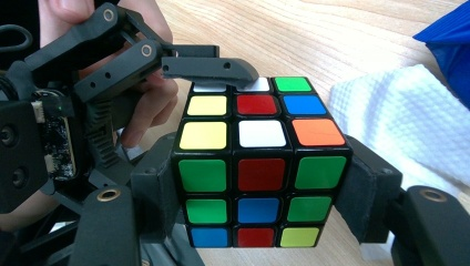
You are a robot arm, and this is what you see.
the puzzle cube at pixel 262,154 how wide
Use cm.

about 5.5 centimetres

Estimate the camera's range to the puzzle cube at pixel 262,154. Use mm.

about 72 millimetres

